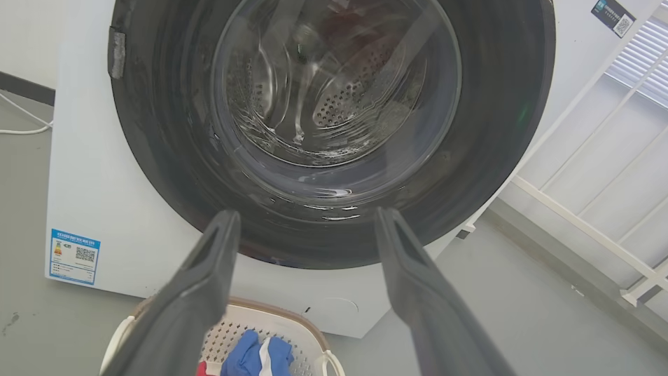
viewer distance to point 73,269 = 52 centimeters
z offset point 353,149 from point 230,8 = 16 centimeters
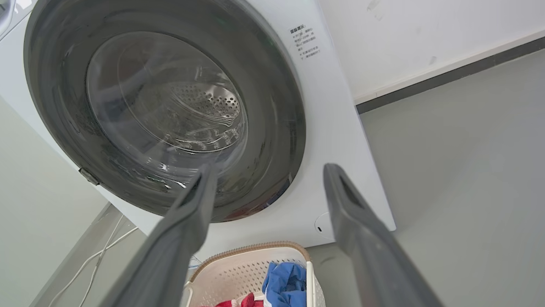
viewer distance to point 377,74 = 99 centimeters
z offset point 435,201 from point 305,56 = 26 centimeters
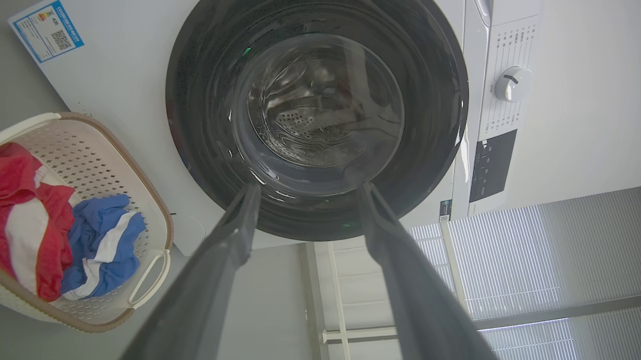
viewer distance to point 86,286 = 36 centimeters
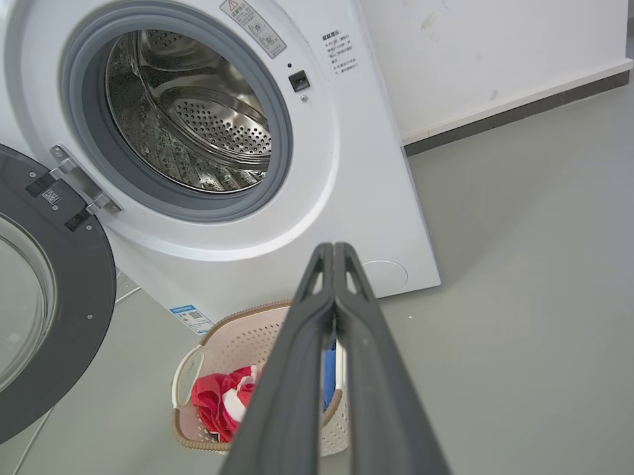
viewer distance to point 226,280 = 68 centimeters
